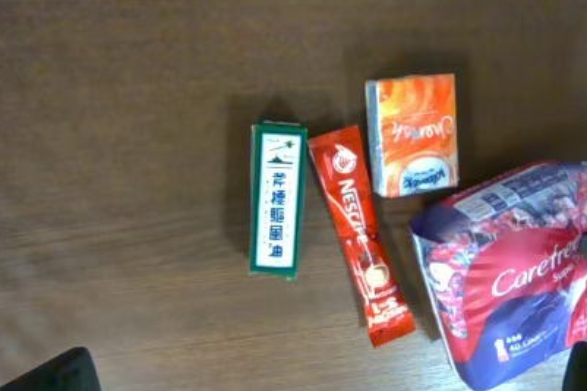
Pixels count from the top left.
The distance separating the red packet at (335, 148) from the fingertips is 226 millimeters.
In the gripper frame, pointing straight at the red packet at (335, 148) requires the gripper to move down.
